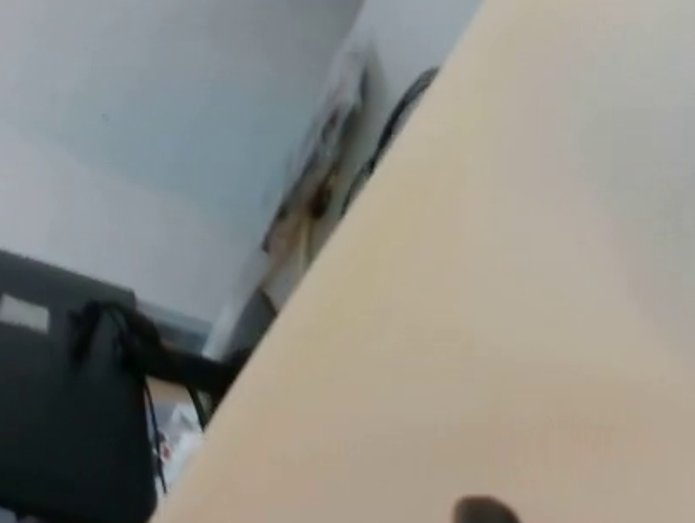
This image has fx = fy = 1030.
How much distance lies between the surface at (178, 138) and the surface at (157, 370), point to point in cm?
Around 58.5 centimetres, point to point.
How much distance lies between the surface at (390, 81) and the surface at (6, 157), point to point in cm?
Around 71.9 centimetres, point to point.
How much distance lies between the surface at (54, 187) and the surface at (313, 197), point to point in cm?
Around 62.5 centimetres, point to point.
How far away does the surface at (313, 197) sit from the point where this was shot in cm?
Approximately 87.4 centimetres.
How far does the surface at (176, 444) lie from the point of view of this shot in cm?
Looks like 91.7 centimetres.
Seen from the camera, which is farther off, the surface at (178, 138) or the surface at (157, 370)?
My answer is the surface at (178, 138).
